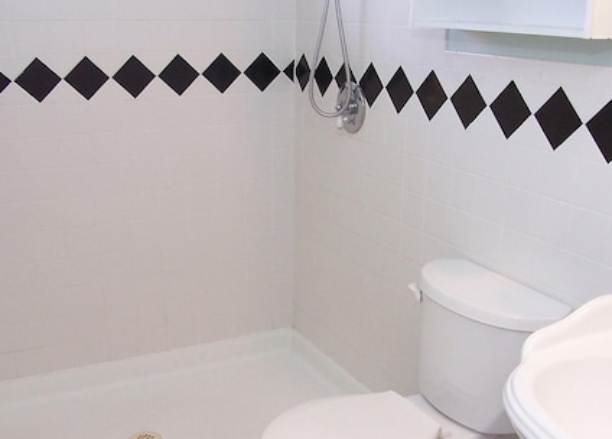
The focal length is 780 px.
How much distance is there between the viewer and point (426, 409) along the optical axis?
1.93 meters

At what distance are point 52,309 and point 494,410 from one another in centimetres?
158

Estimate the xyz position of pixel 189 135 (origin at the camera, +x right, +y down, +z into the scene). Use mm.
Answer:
(-399, -290, 2727)

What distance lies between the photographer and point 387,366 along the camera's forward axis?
8.11 ft

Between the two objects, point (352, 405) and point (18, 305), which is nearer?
point (352, 405)

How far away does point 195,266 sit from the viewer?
2.86 metres

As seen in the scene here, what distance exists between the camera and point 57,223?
8.59 feet

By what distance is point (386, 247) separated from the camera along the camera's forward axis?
2408mm

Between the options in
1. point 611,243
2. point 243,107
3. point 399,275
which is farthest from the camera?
point 243,107

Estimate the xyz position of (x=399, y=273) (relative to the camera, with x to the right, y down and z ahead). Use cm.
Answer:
(28, 17, 236)

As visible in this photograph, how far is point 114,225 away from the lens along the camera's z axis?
106 inches

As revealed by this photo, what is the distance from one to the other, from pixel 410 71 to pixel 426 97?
10cm

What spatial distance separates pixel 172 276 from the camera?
9.29 ft

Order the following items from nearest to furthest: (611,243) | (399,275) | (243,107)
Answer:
(611,243)
(399,275)
(243,107)

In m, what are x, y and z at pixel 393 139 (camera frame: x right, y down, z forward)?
(0.26, -0.24, 2.30)

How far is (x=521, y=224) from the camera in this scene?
1.85m

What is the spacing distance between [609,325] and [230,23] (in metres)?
1.72

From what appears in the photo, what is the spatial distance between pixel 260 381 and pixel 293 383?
121 millimetres

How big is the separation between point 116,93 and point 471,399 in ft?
4.98

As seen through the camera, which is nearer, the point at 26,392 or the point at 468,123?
the point at 468,123

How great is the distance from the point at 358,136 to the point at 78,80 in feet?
2.96

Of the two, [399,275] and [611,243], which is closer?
[611,243]

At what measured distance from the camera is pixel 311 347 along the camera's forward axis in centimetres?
294
